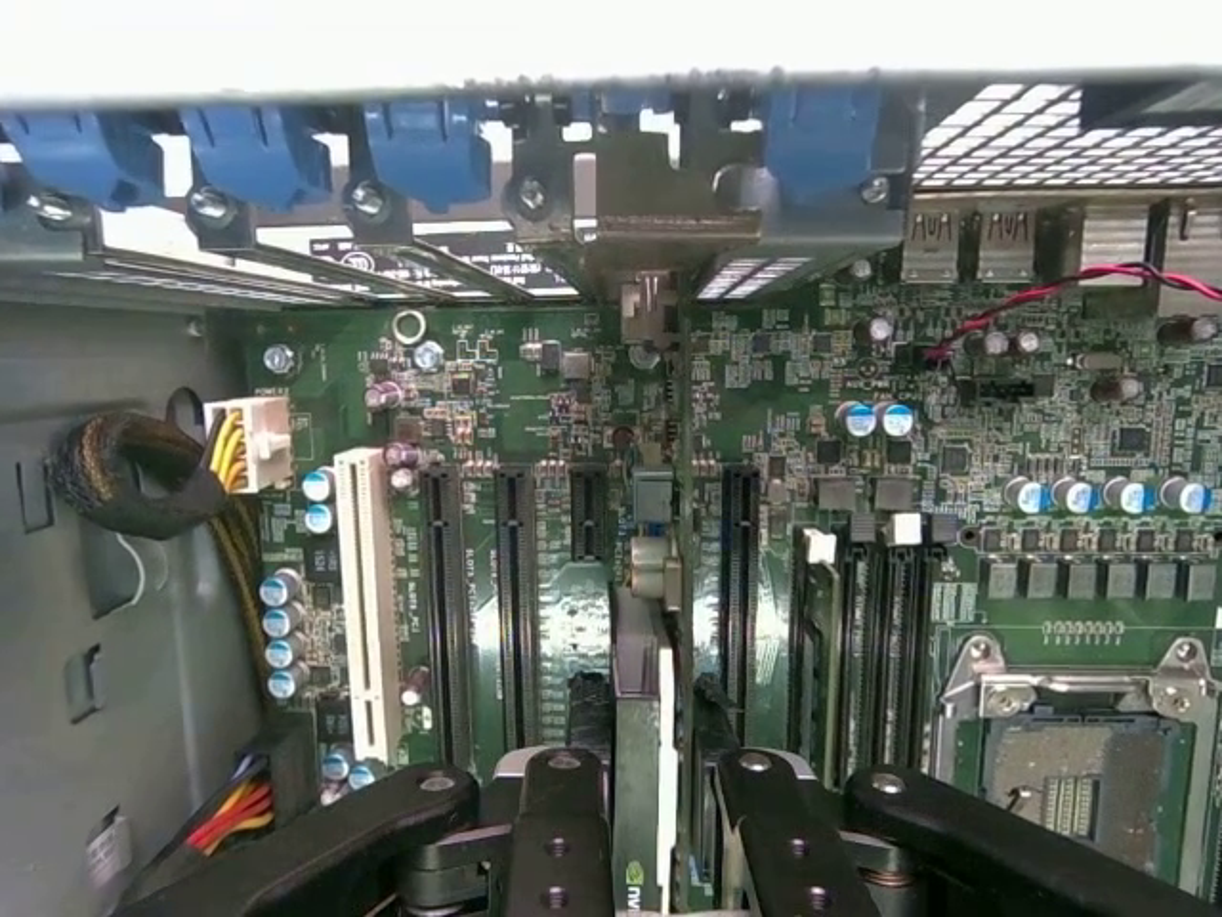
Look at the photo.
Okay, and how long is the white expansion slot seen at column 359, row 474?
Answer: About 9 cm.
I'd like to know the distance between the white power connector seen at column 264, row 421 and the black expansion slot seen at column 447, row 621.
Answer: About 7 cm.
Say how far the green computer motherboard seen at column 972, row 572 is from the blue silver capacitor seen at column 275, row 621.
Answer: About 19 cm.
